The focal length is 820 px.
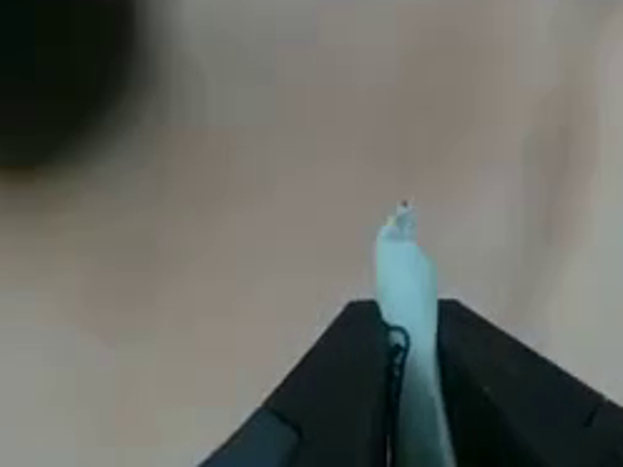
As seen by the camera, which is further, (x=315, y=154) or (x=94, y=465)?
(x=315, y=154)

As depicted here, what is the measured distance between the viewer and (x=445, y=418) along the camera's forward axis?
0.10m

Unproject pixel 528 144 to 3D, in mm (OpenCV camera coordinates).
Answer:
(59, -24, 220)

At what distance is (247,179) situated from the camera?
9.21 inches

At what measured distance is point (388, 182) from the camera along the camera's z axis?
223mm

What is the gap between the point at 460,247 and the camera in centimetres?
20.8

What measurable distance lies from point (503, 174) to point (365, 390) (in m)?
0.15

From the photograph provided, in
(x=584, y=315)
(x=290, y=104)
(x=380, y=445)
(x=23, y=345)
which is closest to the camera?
(x=380, y=445)

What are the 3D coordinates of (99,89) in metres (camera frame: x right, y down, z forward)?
(-0.065, -0.044, 0.246)

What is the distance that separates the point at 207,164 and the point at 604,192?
4.38 inches

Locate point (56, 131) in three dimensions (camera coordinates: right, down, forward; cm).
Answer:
(-7.6, -3.0, 24.2)

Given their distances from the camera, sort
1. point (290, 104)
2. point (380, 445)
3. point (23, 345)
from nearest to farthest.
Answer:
point (380, 445) → point (23, 345) → point (290, 104)

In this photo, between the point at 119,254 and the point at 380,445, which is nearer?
the point at 380,445

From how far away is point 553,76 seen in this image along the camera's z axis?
0.23 metres

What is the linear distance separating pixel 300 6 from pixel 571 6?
3.44 inches

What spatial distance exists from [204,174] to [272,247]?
3.5 centimetres

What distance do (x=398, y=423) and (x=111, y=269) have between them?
150mm

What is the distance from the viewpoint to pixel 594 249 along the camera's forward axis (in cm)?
20.0

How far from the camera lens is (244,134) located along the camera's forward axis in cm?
24.4

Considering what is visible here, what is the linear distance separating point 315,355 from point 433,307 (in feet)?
0.07

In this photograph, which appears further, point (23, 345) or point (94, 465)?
point (23, 345)

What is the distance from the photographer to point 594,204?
20.7cm

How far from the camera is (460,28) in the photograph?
24.9 cm
